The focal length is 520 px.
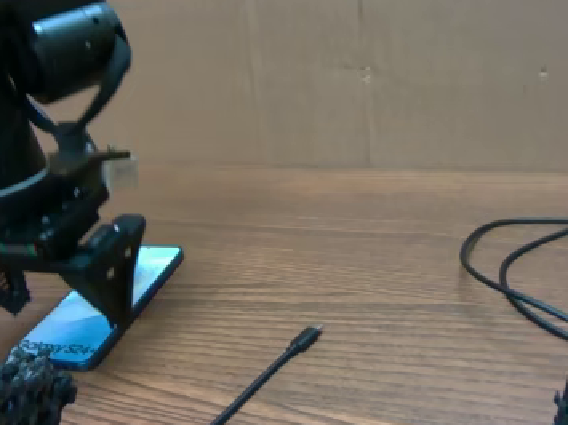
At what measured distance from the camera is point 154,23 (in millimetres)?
677

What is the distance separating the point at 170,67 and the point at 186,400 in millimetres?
480

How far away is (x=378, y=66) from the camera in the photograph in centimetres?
59.2

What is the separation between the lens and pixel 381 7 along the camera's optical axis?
1.843 feet

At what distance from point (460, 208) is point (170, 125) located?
1.373ft

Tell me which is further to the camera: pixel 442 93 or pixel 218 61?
pixel 218 61

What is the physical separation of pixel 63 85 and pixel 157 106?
0.427m

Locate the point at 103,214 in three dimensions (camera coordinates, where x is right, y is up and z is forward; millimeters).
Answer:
(-213, -2, 628)

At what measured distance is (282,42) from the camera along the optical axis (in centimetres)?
62.3

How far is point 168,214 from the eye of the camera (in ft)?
1.990

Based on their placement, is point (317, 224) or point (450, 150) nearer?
point (317, 224)

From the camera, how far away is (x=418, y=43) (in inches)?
22.21

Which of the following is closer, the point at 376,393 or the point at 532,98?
the point at 376,393

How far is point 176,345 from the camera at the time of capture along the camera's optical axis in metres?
0.399

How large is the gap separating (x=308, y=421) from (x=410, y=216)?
26.6 cm

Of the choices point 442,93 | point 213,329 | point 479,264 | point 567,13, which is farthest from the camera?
point 442,93

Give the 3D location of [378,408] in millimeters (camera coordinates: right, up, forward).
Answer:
(58, -120, 319)

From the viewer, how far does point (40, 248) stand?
31.2cm

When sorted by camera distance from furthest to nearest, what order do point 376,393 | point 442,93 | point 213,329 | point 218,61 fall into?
point 218,61 → point 442,93 → point 213,329 → point 376,393

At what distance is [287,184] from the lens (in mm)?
638

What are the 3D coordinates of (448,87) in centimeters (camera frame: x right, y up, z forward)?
(18.7, 14.2, 57.3)

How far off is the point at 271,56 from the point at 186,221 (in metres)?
0.229

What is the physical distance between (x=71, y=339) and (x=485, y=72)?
1.573 feet
